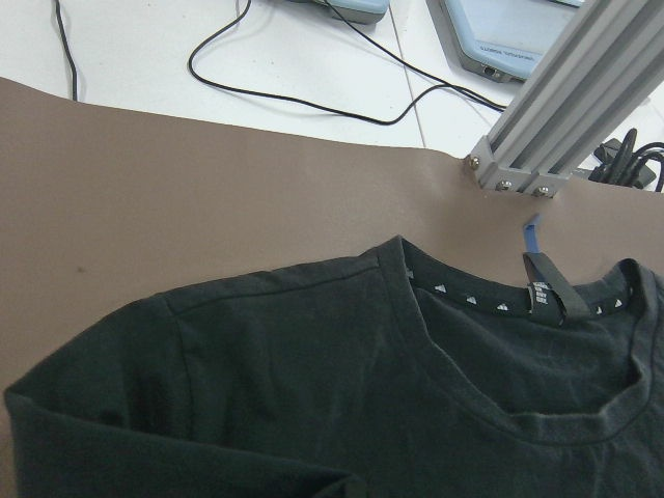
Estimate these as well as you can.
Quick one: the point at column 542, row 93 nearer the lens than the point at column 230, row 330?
No.

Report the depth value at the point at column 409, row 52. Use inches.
24.4 inches.

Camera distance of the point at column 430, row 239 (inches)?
12.5 inches.

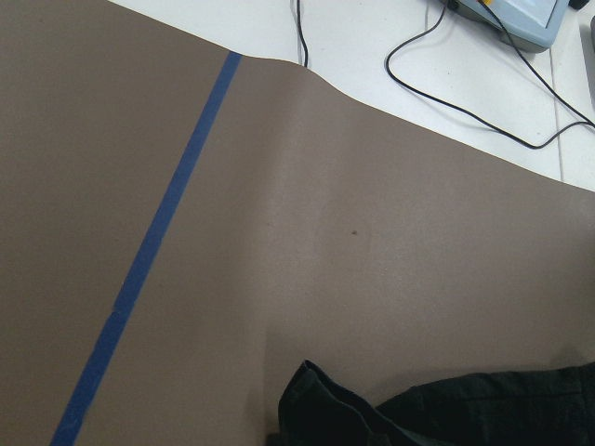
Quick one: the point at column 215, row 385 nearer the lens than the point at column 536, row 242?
Yes.

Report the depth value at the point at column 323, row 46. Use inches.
20.5 inches.

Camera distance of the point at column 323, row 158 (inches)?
12.4 inches.

